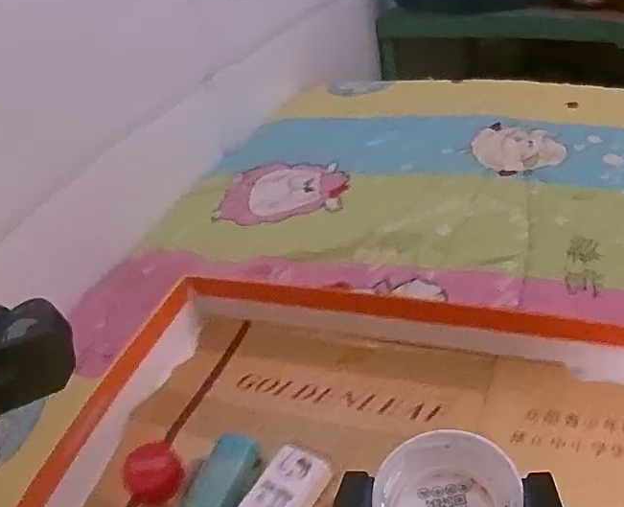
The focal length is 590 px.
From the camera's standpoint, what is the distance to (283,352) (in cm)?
32.8

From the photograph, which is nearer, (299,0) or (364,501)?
(364,501)

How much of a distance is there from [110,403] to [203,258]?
0.153 metres

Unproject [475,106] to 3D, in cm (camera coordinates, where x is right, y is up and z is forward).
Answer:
(16.1, 15.4, 57.9)

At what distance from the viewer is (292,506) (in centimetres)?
22.8

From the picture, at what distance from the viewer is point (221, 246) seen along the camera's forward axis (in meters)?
0.439

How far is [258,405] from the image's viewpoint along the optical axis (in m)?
0.297

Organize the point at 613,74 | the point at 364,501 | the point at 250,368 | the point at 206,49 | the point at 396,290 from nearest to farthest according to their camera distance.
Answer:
the point at 364,501, the point at 250,368, the point at 396,290, the point at 206,49, the point at 613,74

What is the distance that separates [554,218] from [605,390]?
0.543ft

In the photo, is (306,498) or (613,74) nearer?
(306,498)

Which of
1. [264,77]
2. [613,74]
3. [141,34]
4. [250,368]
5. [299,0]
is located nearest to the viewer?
[250,368]

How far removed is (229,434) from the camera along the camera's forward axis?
267 mm

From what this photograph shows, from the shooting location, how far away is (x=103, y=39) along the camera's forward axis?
43.7 cm

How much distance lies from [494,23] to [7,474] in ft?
3.003

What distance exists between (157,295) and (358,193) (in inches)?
6.83

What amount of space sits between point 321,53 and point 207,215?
40.4cm

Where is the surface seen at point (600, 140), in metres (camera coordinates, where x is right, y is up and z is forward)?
(0.252, 0.109, 0.480)

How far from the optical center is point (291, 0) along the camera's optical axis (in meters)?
0.709

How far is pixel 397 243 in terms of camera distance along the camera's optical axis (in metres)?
0.392

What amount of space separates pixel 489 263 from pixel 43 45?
35.1 cm

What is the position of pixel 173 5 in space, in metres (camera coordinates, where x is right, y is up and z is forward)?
(-0.138, 0.230, 0.508)

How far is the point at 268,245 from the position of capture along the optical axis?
43.0 cm

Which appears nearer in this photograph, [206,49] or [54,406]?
[54,406]
